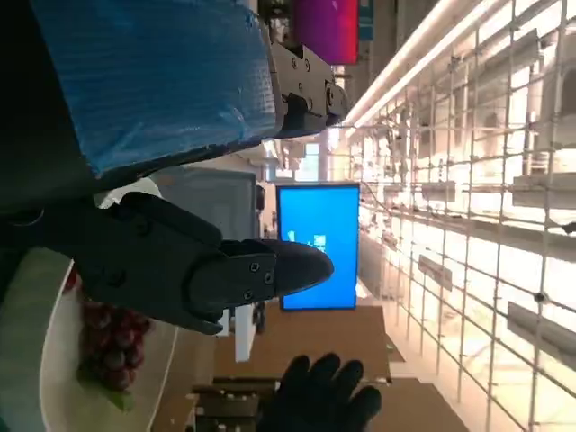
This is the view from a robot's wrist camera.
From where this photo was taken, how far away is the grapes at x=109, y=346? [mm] 349
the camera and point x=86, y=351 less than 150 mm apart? No.
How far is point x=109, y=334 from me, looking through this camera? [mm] 349
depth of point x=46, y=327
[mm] 191
